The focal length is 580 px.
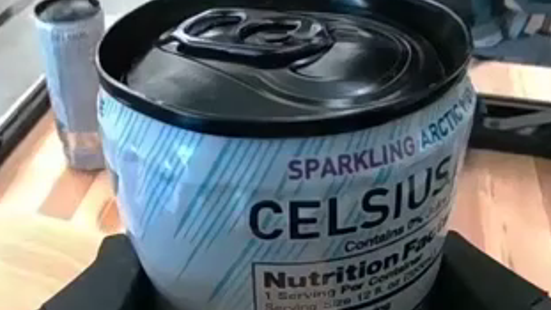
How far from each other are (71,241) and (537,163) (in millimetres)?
471

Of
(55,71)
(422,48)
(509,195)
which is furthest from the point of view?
(509,195)

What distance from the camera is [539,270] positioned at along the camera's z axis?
1.565ft

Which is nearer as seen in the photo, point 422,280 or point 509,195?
point 422,280

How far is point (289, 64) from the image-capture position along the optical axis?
0.276ft

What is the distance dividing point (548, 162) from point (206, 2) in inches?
22.04

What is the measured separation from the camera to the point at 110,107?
0.246ft

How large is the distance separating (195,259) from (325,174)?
2.1 centimetres

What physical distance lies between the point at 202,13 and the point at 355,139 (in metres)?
0.04

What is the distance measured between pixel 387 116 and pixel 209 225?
0.03 metres

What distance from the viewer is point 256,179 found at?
6.8 centimetres

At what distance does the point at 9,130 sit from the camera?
55.5 centimetres

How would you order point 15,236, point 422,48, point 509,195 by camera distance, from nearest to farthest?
1. point 422,48
2. point 15,236
3. point 509,195

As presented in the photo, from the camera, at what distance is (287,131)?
0.07m

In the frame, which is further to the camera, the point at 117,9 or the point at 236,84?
the point at 117,9

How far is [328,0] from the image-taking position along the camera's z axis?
101 mm

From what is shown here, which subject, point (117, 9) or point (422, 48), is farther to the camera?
point (117, 9)

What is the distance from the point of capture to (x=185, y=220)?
73mm

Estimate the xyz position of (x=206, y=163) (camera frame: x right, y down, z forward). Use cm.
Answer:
(-0.8, 0.1, 6.8)

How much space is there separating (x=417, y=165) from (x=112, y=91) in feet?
0.13

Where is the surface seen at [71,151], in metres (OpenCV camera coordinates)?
(-0.191, -0.003, 0.520)

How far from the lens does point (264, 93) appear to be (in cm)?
7.7

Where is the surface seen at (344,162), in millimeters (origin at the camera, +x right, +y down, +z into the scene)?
(8, 1, 68)
